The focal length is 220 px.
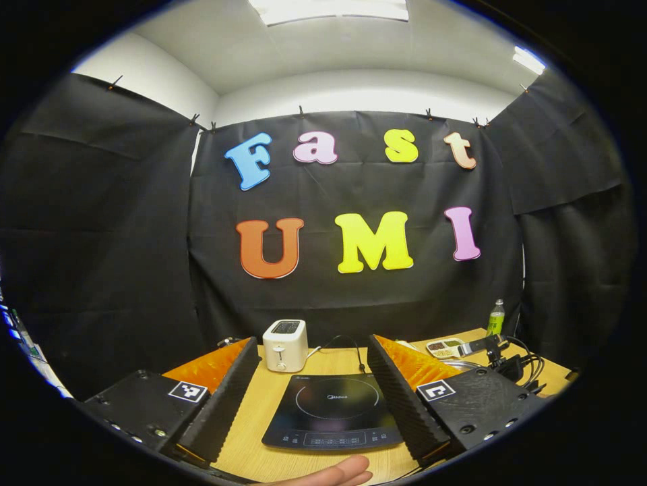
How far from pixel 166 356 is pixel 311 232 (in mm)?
971

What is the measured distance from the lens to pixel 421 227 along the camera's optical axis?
3.218 ft

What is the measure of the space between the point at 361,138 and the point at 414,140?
0.326m

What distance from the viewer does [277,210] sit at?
1.014 m

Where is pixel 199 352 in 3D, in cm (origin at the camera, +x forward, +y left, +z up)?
(80.7, 61.2, -61.2)

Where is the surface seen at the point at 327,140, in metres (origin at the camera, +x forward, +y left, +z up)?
(1.079, -0.025, 0.652)

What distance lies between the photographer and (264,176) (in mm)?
1039

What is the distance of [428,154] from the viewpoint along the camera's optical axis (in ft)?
3.464

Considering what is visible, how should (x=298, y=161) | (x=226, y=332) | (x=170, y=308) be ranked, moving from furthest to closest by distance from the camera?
(x=298, y=161) > (x=226, y=332) > (x=170, y=308)

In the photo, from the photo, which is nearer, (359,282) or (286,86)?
(359,282)

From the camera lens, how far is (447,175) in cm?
100.6

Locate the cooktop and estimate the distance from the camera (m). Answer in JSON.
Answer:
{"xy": [333, 409], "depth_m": 0.343}

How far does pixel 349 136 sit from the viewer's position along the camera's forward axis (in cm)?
108.8

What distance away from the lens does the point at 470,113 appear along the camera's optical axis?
3.694 feet

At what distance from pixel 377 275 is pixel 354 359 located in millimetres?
434

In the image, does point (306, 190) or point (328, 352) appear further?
point (306, 190)

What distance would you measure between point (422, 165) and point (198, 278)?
1.369m

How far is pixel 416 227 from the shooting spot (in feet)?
3.230
